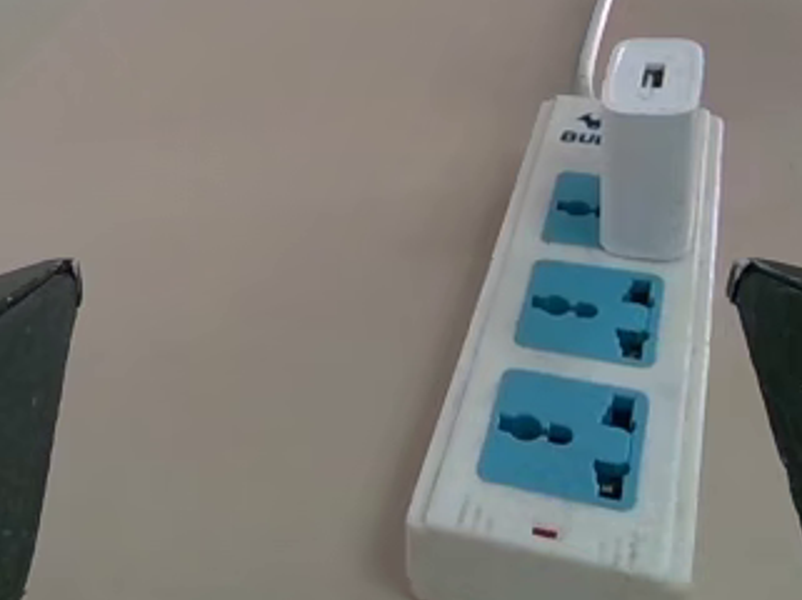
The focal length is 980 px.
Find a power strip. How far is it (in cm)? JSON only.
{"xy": [550, 528], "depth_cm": 19.7}
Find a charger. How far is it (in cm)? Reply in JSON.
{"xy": [655, 73], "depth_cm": 25.2}
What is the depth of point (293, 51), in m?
0.445
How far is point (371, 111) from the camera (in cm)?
39.8
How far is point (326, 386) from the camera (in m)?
0.285
